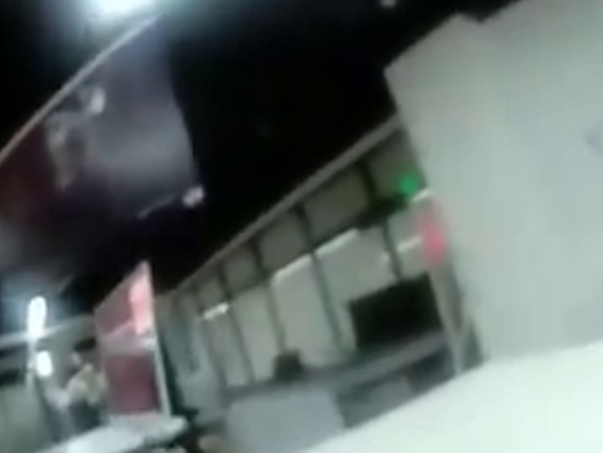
By my estimate, point <487, 348> is 2.87 m from the camera.
In camera coordinates, point <227, 447> has a depth of 2.78 m.
Point <559, 88> has a depth from the camera of 2.46 m.
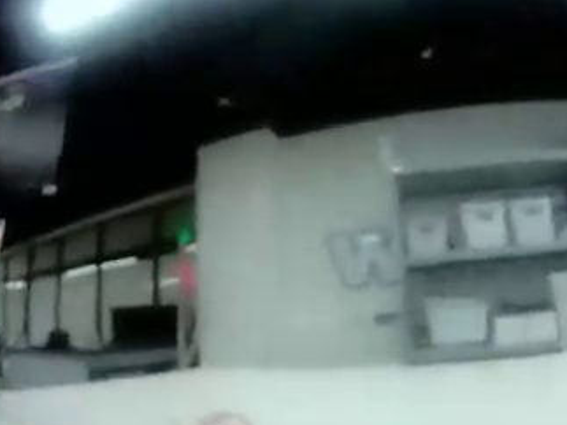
By my estimate, point <511, 171> is 2.19 m from the camera.
In camera coordinates, point <294, 397> has a depth of 0.65 m.
Point <446, 109> has a depth from the camera of 3.04 m.
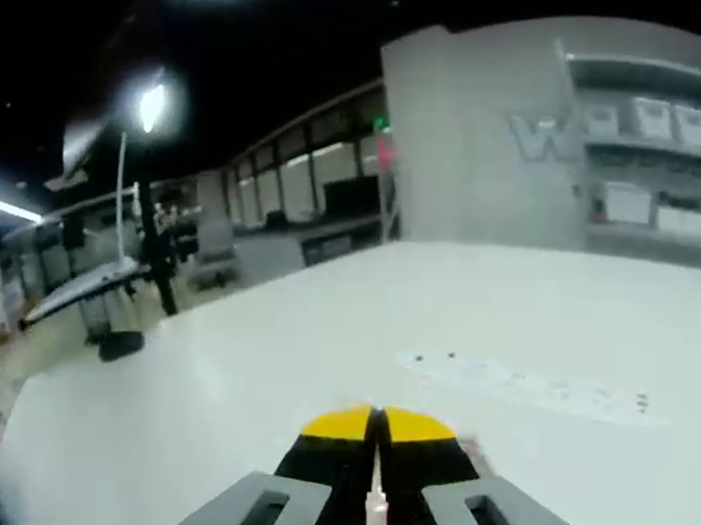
By my estimate, point <407, 136> is 2.63 m from the camera.
In camera coordinates, point <468, 72> has a depth of 2.01 m.
Point <325, 133> has a depth from the camera of 3.85 m.
